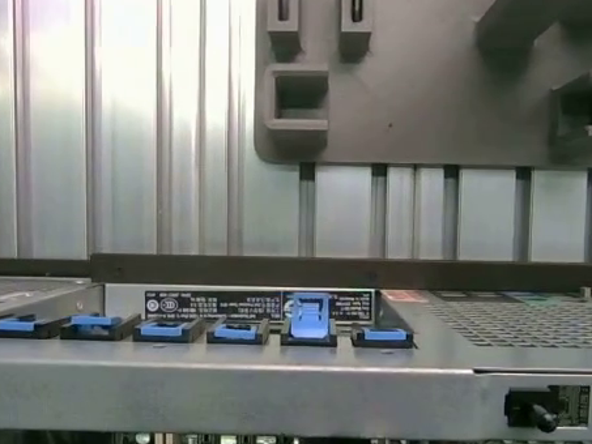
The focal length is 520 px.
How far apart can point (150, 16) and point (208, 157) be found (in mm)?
82

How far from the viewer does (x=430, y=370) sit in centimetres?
11.5

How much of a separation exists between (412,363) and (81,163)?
0.23 m

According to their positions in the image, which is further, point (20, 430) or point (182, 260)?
point (182, 260)

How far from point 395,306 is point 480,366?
9.8 cm

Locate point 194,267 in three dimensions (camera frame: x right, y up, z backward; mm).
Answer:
(-54, -24, -274)

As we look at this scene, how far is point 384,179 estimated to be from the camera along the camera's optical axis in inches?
11.23

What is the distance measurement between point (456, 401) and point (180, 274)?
7.40 inches

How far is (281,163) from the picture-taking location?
28.5cm

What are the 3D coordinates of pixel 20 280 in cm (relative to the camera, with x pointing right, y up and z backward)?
(-14.7, -3.1, -27.6)

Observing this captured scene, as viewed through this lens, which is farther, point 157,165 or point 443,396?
point 157,165

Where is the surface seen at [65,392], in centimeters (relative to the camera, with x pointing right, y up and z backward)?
(-5.3, -4.0, -11.8)

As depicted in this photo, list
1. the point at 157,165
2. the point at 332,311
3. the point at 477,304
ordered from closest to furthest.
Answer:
1. the point at 477,304
2. the point at 332,311
3. the point at 157,165

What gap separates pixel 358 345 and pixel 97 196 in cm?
20.3

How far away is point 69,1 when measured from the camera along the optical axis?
29.1 centimetres

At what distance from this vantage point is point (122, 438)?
0.27 m

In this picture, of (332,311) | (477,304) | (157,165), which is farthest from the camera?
(157,165)

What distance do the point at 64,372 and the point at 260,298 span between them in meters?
0.16

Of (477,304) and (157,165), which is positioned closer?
(477,304)

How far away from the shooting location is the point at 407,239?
0.28m

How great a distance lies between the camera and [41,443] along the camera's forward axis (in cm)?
20.6

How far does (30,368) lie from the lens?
4.64 inches

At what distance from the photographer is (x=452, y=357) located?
12.6cm
